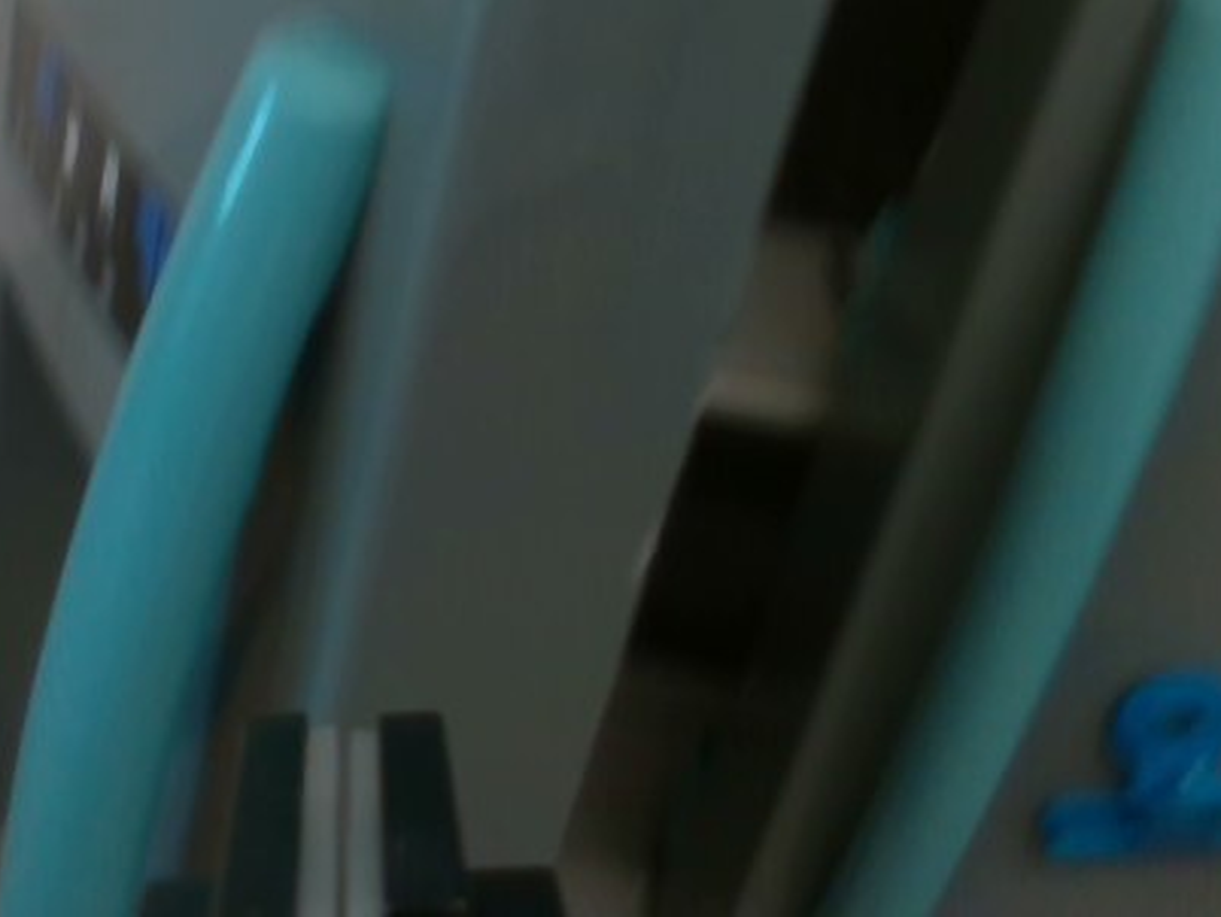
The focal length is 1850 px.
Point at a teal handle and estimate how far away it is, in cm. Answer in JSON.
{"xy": [290, 165], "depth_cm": 20.6}
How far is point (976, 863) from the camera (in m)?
0.385
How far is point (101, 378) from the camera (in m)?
0.294
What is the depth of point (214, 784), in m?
0.254
